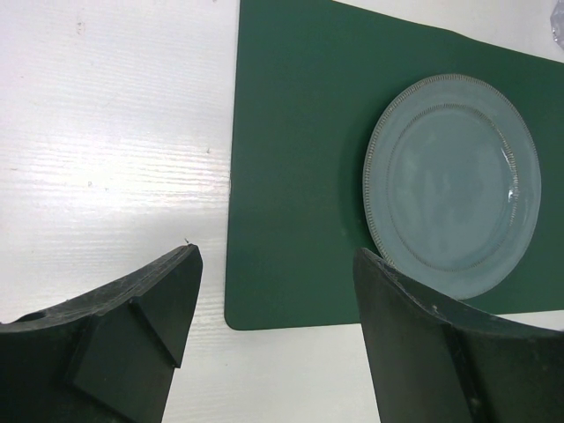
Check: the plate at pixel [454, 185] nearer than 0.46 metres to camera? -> yes
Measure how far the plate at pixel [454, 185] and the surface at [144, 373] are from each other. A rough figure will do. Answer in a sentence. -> As the crow flies, the plate at pixel [454, 185] to the surface at [144, 373] is 0.34 metres.
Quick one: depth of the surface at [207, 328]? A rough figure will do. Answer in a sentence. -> From the lens, the surface at [207, 328] is about 0.28 metres away.
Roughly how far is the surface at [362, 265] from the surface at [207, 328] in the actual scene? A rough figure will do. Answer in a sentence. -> The surface at [362, 265] and the surface at [207, 328] are 0.19 metres apart.
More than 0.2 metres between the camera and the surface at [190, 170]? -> yes
